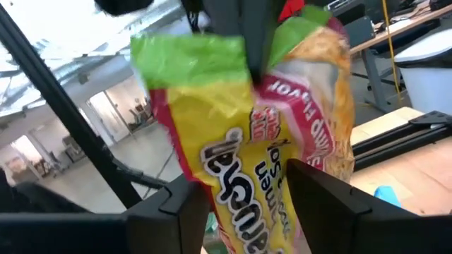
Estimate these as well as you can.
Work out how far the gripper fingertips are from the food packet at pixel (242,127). The separation between the fingertips and the food packet at pixel (242,127) measures 4.0 cm.
